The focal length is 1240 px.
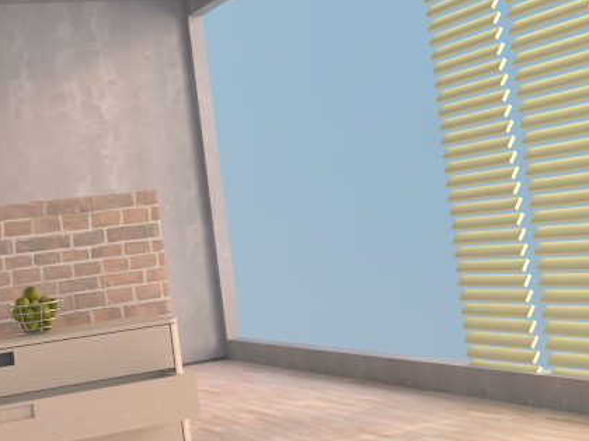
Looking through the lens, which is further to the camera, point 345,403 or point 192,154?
point 192,154

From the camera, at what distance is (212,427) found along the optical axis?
18.4 feet

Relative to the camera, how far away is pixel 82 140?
8.19 meters

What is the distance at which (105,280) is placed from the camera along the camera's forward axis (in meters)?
4.47

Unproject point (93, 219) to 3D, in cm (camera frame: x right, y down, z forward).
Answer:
(-71, 0, 446)

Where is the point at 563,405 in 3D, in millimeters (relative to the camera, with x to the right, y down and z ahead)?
(1071, 738, 4900)

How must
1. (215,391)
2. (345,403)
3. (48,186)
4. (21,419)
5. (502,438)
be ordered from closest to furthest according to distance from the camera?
(21,419) < (502,438) < (345,403) < (215,391) < (48,186)

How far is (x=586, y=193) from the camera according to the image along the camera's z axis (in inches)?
184

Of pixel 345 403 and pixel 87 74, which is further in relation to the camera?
pixel 87 74

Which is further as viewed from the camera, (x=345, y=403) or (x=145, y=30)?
(x=145, y=30)

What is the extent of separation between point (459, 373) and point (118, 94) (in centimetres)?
363

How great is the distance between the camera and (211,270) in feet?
27.9

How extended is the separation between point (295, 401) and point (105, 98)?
118 inches

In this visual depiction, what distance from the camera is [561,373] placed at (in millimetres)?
4956

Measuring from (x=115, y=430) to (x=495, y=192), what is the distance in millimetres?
2150

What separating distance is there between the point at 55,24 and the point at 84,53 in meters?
0.26

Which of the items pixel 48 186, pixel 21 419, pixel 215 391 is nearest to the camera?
pixel 21 419

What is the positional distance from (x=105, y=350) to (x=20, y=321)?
36 centimetres

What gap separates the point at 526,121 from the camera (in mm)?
4991

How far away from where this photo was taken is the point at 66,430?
3722 mm

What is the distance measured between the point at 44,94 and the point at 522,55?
4.02 meters

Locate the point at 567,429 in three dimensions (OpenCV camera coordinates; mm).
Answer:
(1005, 770, 4529)

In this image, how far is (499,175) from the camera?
520 cm
